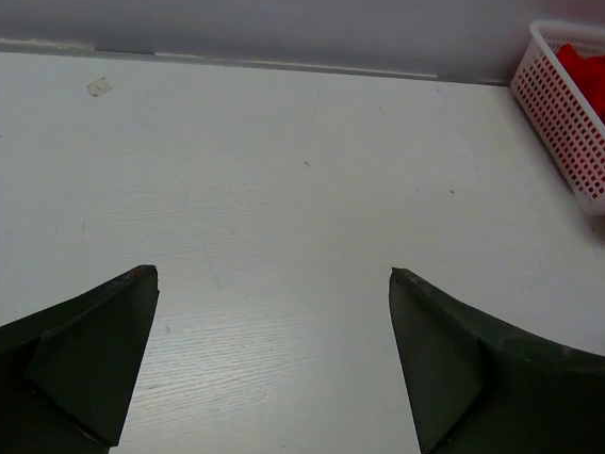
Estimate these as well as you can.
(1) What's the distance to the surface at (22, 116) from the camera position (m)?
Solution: 0.437
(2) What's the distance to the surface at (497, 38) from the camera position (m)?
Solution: 0.696
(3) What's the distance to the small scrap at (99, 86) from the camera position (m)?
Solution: 0.487
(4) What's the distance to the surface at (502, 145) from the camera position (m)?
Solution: 0.661
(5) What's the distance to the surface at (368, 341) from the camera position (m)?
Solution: 0.428
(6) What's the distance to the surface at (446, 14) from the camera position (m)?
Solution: 0.627
